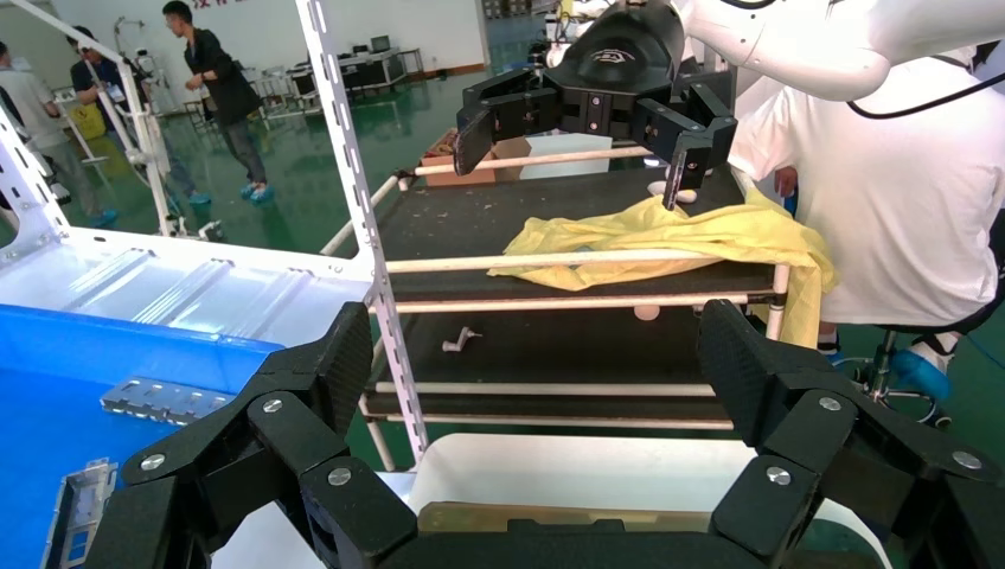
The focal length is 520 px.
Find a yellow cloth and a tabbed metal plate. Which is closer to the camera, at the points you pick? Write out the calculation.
Yellow cloth: pixel (748, 234), depth ≈ 107.1 cm
Tabbed metal plate: pixel (161, 402), depth ≈ 46.4 cm
Compare the depths: 46.4 < 107.1
Closer: tabbed metal plate
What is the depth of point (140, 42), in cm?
517.7
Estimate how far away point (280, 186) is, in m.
4.333
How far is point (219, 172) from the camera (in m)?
4.516
